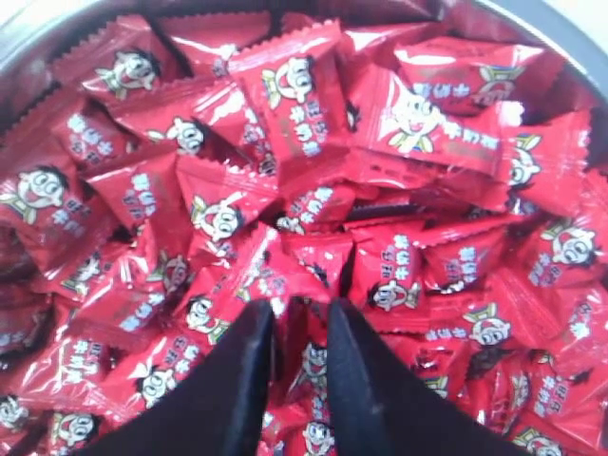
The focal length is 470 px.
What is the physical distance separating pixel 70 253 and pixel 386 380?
0.346ft

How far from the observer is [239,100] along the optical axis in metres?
0.132

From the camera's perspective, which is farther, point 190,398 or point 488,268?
point 488,268

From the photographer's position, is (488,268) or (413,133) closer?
(413,133)

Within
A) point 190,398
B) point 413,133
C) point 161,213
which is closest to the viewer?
point 190,398

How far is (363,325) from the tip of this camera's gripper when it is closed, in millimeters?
24

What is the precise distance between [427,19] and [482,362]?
10.7 cm

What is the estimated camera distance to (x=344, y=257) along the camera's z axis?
0.144 metres

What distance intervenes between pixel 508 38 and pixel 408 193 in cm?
4.7

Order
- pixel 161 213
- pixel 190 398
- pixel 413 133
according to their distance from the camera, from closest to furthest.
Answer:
pixel 190 398 → pixel 413 133 → pixel 161 213

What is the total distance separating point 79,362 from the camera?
0.491ft

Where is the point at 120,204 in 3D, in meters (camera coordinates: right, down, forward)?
(-0.054, -0.001, 0.140)

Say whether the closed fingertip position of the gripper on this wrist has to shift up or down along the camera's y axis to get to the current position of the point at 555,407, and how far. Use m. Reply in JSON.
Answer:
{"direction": "down", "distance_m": 0.032}

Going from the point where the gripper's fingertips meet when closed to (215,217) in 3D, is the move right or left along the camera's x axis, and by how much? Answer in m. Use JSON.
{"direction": "left", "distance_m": 0.025}

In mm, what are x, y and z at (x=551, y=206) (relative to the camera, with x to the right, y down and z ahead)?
(67, 0, 126)

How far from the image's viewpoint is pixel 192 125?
136mm

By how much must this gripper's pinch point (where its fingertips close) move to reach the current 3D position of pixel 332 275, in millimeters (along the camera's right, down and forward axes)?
(10, -11, 23)

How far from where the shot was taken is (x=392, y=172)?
0.127m

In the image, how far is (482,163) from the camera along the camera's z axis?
0.397 ft

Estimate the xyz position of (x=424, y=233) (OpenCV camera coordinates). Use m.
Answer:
(0.038, 0.008, 0.144)

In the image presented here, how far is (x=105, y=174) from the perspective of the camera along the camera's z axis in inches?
5.37

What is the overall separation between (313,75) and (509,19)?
5.0 centimetres

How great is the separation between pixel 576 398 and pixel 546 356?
0.014m

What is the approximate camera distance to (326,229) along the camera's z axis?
14.6 centimetres

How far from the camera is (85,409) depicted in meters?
0.151

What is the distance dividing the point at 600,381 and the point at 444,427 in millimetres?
108
